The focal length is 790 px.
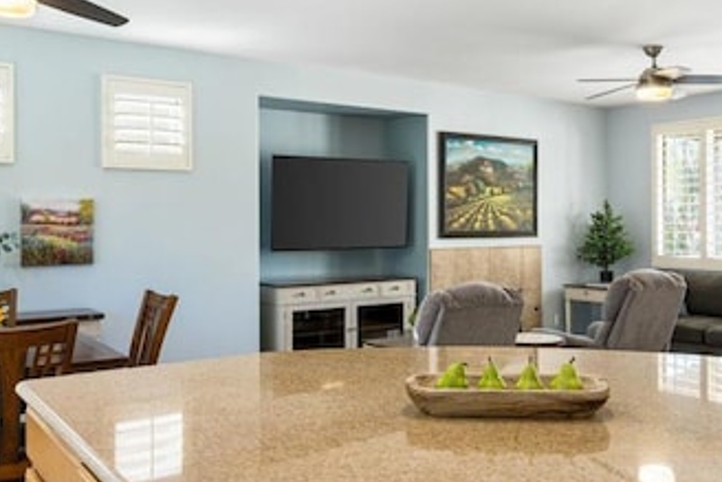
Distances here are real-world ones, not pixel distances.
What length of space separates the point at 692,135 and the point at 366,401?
658cm

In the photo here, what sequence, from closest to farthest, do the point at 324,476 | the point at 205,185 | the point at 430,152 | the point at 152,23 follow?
the point at 324,476
the point at 152,23
the point at 205,185
the point at 430,152

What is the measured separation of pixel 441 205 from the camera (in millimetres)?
7185

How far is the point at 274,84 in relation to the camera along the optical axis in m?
6.22

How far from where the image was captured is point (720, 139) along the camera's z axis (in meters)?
7.20

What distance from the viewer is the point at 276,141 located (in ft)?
22.7

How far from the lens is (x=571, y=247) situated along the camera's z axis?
8144 millimetres

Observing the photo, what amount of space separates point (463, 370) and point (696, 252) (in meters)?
6.38

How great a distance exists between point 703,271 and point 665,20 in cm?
336

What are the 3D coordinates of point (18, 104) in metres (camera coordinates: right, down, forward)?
(-2.17, -0.88, 5.21)

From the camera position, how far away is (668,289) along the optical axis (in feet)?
15.1

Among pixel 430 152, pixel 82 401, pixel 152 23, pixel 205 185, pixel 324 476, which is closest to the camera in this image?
pixel 324 476

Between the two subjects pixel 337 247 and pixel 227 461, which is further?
pixel 337 247

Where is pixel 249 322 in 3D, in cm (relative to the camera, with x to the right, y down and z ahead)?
(-84, 62, 616)

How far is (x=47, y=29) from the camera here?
5237 mm

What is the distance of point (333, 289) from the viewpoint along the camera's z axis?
6.58 m

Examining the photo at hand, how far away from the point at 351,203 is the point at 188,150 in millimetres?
1578

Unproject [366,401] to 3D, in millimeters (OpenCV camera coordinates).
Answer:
(17, 390, 1935)

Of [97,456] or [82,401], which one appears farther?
[82,401]

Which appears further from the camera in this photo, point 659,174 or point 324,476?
point 659,174

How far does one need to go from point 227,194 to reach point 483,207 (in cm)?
259

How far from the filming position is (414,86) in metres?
6.98

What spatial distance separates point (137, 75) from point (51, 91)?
1.89 feet
